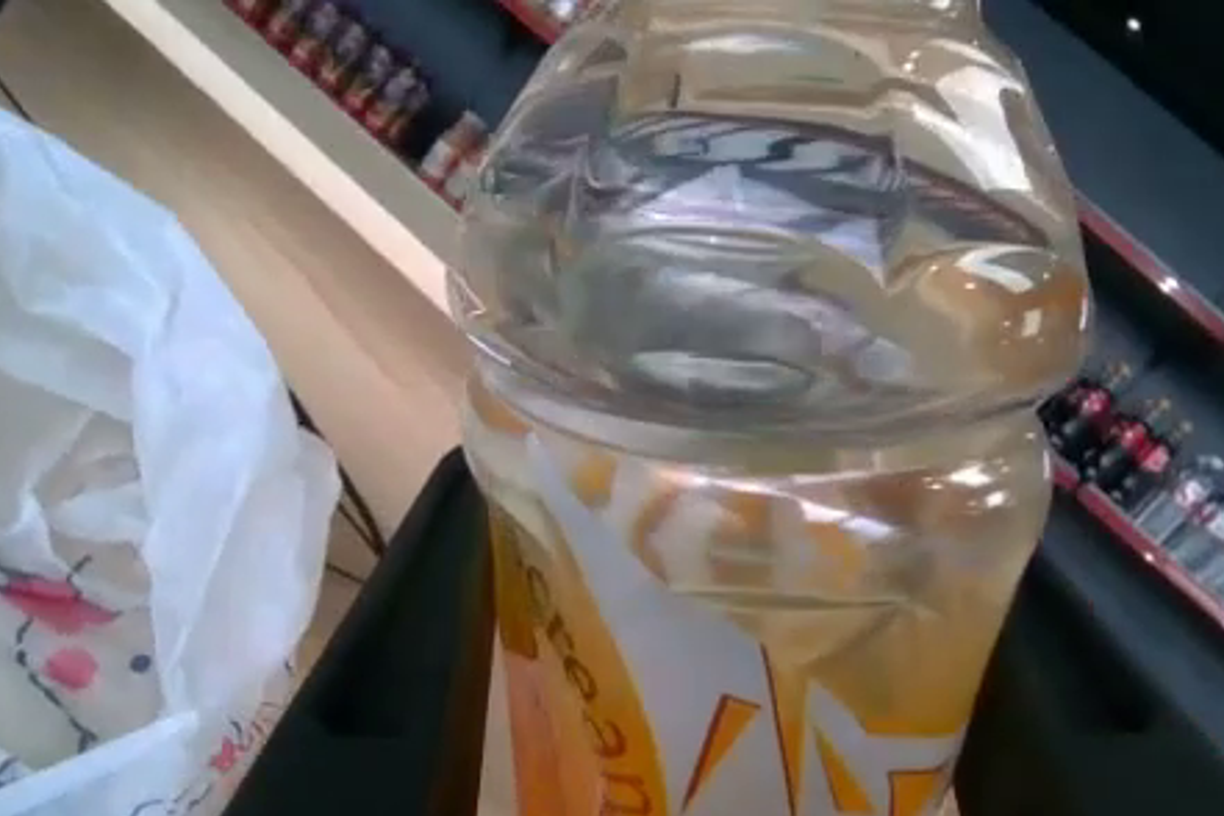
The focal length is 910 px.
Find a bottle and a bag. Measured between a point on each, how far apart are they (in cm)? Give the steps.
Bottle: pixel (1172, 509), depth ≈ 165.7 cm
Bag: pixel (48, 481), depth ≈ 39.0 cm
Offset across the image ≈ 123.1 cm
Depth offset = 165.7 - 39.0 = 126.7 cm
Total distance = sqrt(offset across the image^2 + depth offset^2) = sqrt(123.1^2 + 126.7^2) = 176.7 cm
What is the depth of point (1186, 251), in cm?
188.8
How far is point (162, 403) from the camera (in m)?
0.36
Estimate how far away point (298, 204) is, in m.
0.57
